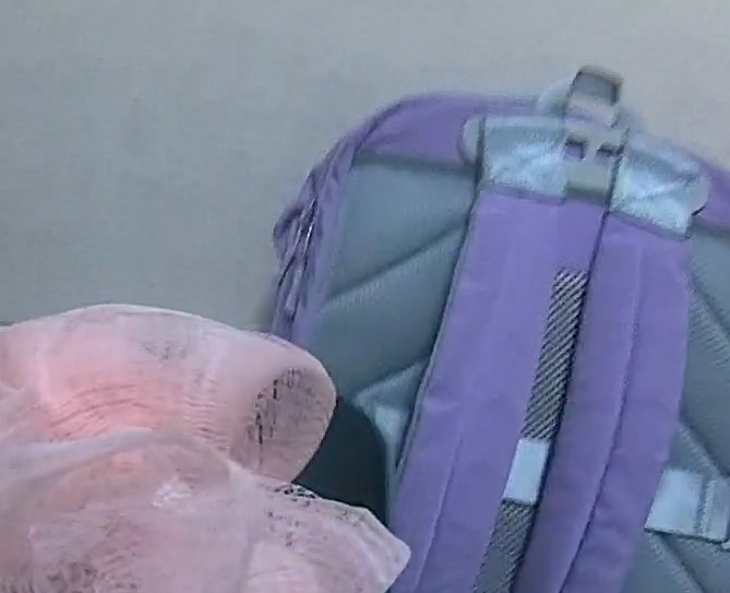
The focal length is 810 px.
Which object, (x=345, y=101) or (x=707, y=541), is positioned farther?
(x=345, y=101)

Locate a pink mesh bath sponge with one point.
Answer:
(132,495)

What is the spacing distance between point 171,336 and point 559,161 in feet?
1.179

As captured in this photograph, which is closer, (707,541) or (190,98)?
(707,541)

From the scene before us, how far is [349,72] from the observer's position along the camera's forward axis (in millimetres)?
539

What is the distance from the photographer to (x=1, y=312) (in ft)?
2.078

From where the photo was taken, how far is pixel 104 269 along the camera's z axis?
610 millimetres

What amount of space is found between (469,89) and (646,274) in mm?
178

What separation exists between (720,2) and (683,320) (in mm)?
232

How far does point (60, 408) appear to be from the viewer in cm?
12.8

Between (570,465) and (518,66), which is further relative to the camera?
(518,66)

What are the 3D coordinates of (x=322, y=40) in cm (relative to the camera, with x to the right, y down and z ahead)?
(-2.3, -17.3, 53.2)

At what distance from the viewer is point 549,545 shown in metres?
0.428

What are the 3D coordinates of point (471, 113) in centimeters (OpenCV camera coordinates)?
(6.5, -10.9, 47.1)

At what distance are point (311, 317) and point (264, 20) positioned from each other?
0.211 m

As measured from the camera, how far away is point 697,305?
0.444m

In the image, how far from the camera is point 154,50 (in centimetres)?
54.2

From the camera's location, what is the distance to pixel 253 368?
0.142 m
